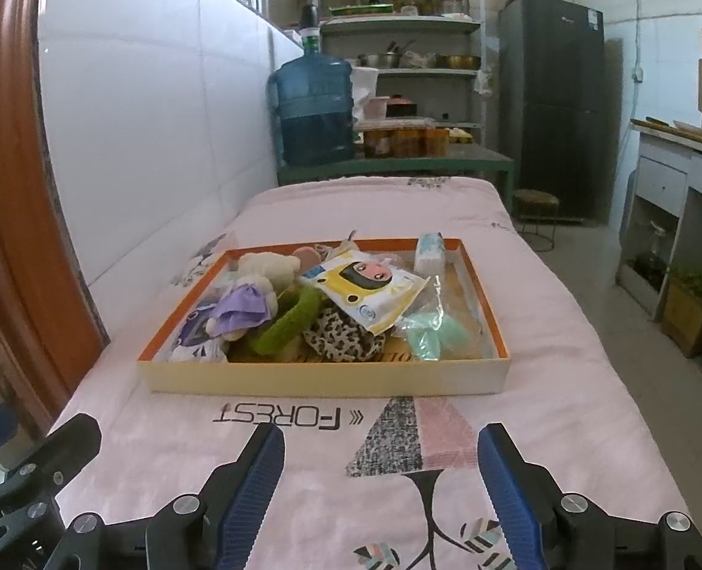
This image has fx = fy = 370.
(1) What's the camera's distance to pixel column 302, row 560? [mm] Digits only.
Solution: 160
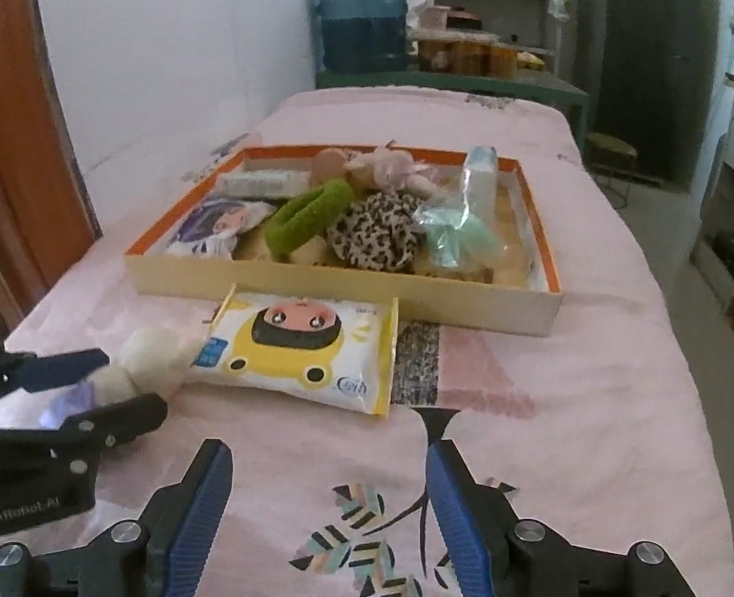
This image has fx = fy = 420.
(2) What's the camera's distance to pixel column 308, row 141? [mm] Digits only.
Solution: 559
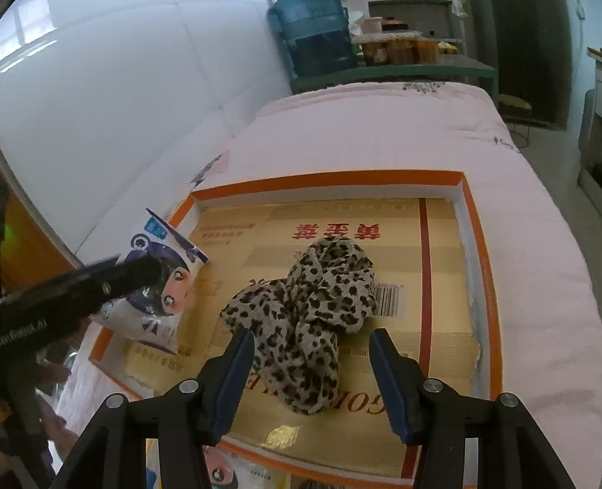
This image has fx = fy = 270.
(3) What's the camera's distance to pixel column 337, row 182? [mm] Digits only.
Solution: 244
